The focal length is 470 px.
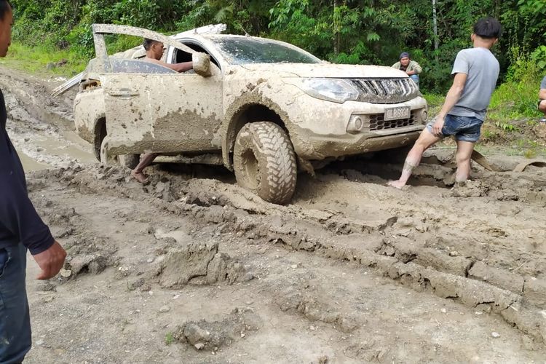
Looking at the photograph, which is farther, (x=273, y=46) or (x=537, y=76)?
(x=537, y=76)

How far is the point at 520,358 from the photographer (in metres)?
2.39

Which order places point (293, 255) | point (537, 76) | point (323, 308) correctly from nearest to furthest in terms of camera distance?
point (323, 308)
point (293, 255)
point (537, 76)

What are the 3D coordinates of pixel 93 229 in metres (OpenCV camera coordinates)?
(-1.75, 0.47, 4.56)

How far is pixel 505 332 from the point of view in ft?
8.54

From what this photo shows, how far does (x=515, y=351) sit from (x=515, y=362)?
96 millimetres

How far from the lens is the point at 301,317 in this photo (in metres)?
2.85

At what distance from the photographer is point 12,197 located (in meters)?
1.73

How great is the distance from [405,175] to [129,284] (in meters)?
3.01

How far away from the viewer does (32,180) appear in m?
6.39

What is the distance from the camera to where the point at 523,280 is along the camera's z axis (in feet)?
9.85

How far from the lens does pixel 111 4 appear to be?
20.8 metres

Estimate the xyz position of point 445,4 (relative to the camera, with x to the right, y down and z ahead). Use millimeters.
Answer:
(4951, -5097, 13367)

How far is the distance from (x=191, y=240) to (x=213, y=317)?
1.34m

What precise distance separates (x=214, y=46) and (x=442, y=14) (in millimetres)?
10252

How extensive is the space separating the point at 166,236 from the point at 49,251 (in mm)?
2414

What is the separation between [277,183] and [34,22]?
25838 millimetres

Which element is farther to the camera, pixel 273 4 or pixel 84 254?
pixel 273 4

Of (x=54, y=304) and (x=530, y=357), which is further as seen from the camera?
(x=54, y=304)

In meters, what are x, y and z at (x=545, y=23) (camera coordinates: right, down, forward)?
(6.30, -3.66, 10.78)

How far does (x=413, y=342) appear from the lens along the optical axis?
254 cm

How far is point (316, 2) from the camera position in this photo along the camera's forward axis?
1133cm

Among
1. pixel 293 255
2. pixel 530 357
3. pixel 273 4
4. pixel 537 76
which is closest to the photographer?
pixel 530 357
